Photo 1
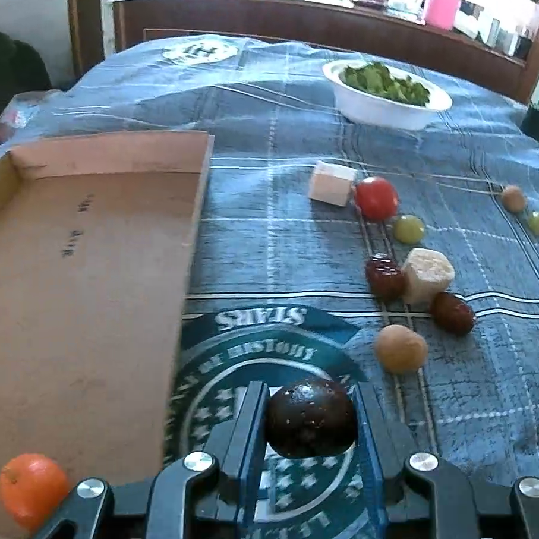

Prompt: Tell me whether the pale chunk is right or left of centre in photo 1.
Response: right

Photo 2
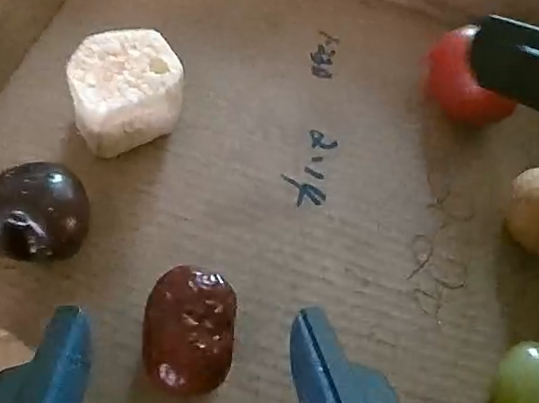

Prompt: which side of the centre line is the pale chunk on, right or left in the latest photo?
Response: left

